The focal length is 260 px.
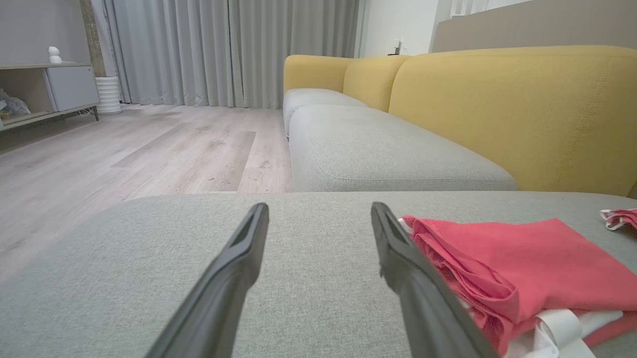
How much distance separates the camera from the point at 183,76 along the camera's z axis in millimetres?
3259

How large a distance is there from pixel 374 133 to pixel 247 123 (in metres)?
2.002

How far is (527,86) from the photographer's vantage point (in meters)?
0.712

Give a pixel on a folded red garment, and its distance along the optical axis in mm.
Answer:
(514, 271), 203 mm

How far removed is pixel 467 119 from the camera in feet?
3.085

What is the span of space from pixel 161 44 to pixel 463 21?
3240mm

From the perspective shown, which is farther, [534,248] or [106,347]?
[534,248]

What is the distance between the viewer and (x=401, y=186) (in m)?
0.605

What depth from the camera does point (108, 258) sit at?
0.258m

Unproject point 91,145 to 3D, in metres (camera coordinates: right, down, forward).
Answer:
(-1.533, -0.230, 1.704)

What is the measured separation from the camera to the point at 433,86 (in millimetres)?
1174

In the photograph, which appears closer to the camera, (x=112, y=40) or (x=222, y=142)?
(x=222, y=142)

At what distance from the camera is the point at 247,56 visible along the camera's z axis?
3290 mm

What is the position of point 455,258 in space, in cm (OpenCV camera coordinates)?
(10.8, 6.3, 19.8)

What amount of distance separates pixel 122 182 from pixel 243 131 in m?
1.167

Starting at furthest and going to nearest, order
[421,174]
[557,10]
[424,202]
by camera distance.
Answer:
[557,10] > [421,174] > [424,202]

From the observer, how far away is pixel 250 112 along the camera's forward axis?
3.182 meters

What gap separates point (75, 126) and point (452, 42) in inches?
114.27
